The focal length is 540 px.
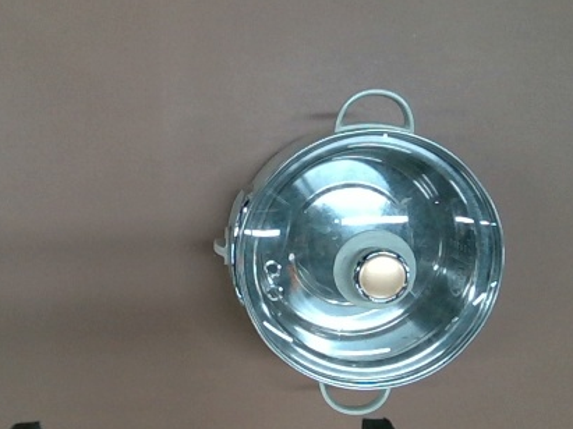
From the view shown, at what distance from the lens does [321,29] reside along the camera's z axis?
60.3 cm

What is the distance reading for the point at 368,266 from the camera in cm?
44.3

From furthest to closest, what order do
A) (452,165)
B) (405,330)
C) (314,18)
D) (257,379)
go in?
(257,379) > (314,18) > (405,330) > (452,165)

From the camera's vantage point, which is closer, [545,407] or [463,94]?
[463,94]

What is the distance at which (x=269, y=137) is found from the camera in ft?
2.009

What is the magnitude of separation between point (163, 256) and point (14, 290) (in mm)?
185

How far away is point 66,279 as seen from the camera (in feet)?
2.020

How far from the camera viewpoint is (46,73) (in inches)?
23.24

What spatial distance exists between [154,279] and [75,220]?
4.47 inches

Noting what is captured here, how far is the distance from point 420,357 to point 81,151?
1.396 feet

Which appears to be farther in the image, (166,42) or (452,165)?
(166,42)

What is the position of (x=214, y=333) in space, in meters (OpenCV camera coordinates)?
(-0.087, 0.142, 0.632)

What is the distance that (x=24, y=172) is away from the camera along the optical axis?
0.600 meters

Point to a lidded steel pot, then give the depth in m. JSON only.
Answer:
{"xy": [372, 262], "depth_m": 0.444}

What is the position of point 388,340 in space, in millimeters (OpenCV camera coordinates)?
(103, 130, 561)

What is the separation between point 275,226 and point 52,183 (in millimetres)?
268

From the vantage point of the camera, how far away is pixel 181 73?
1.966 ft

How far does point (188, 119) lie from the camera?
60.5 centimetres
